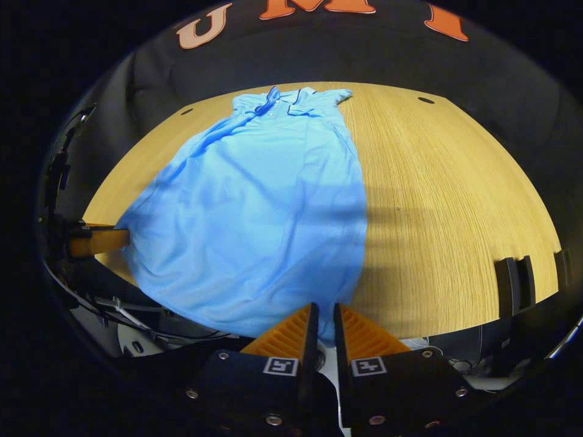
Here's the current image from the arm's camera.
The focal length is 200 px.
1. Compute the norm of the vector from the spot at (177, 166) to the spot at (340, 253). In cm, please. No need to be exact. Leave out the unit.
27
2. Camera-to-spot at (383, 144) range? In cm, please. No need to be exact. Leave out the unit.
23
3. Work out how far the spot at (383, 144) is from the spot at (426, 325). In cm, please. No need to be exact. Leave out the unit.
25
4. What distance is there between the spot at (402, 108) and the spot at (395, 331)? In cm, please. No need to be exact. Leave out the unit.
47
5. distance from camera to the spot at (426, 325)? In cm, please. No need to be exact. Leave out the unit.
10
6. Measured from the camera, is the spot at (340, 253) farther than the spot at (402, 108)? Yes or no?
no
7. How far back from the lens is the spot at (237, 282)? In cm, please. No need to be exact. Leave out the unit.
14
